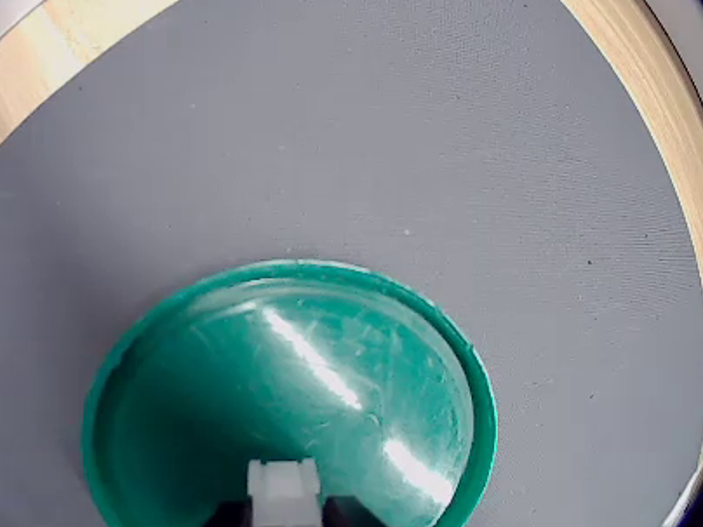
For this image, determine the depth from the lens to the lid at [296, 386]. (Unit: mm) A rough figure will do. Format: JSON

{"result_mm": 90}

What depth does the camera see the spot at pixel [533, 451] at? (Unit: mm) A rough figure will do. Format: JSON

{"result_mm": 104}

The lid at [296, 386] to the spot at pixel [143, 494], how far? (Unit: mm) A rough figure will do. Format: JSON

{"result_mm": 41}

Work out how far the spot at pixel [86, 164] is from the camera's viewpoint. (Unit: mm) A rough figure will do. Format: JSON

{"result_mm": 88}

